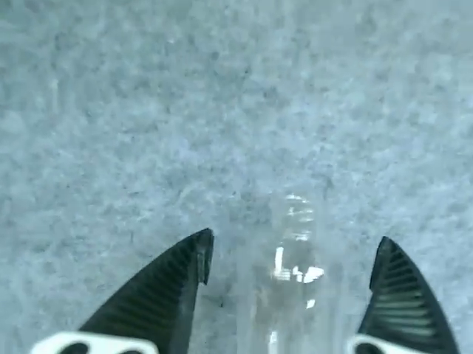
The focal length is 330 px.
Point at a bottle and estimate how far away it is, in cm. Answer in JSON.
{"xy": [293, 285], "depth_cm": 15.1}
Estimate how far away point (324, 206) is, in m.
0.14
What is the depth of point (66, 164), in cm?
13.3
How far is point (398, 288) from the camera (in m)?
0.09
